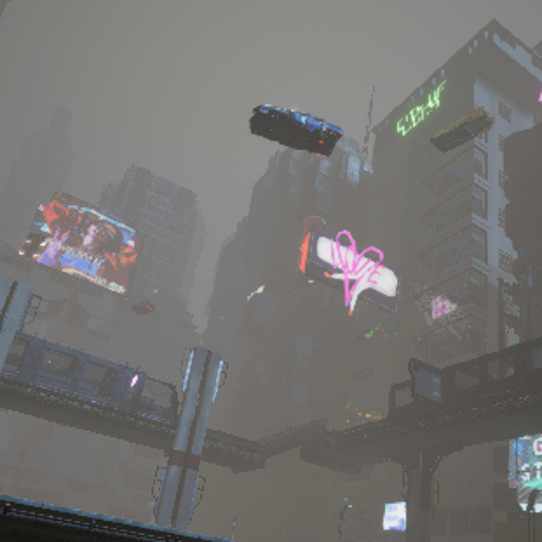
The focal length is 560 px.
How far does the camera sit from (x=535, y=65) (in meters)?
82.1

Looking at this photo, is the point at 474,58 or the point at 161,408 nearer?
the point at 161,408

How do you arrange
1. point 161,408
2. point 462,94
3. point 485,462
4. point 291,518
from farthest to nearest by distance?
point 462,94, point 291,518, point 485,462, point 161,408

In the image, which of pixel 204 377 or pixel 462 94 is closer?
pixel 204 377

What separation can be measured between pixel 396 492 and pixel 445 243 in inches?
1213

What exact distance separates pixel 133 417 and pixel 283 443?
498 inches

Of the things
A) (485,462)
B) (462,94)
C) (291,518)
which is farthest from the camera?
(462,94)

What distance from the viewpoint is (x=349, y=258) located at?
2779 inches

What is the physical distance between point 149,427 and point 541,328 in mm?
33448

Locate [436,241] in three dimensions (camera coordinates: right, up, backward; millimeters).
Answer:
(20648, 3136, -70366)

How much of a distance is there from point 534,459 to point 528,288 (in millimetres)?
14250

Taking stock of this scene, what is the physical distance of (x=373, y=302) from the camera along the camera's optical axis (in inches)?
2757

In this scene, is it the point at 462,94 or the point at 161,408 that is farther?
the point at 462,94

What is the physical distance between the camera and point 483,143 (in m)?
73.3

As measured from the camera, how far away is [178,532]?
1264 centimetres

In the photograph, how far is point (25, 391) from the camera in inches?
1406

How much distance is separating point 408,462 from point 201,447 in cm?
1636

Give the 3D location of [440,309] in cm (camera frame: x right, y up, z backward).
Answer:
(1991, -492, -6521)

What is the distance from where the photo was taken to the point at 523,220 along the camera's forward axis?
52480mm

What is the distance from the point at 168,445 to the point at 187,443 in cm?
373

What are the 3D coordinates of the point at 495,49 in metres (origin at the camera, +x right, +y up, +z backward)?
(29.59, 28.13, -78.13)

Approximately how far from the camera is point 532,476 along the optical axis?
39.6 metres

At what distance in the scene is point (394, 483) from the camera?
58.2 metres
